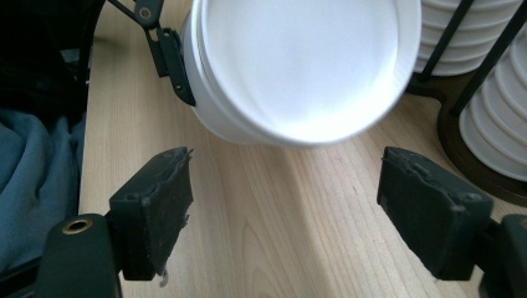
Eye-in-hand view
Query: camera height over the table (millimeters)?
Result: 187
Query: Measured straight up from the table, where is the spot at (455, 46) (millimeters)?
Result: 44
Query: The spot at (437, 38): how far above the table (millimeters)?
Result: 49
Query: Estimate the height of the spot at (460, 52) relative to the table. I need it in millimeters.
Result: 37
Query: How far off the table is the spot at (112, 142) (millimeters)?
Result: 0
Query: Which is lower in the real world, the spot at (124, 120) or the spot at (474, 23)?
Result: spot at (124, 120)
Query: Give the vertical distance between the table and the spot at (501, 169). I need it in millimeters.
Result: 17
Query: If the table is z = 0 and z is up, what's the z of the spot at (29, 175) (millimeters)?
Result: 17
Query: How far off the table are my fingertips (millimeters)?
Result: 86
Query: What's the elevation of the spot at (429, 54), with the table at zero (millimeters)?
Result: 34
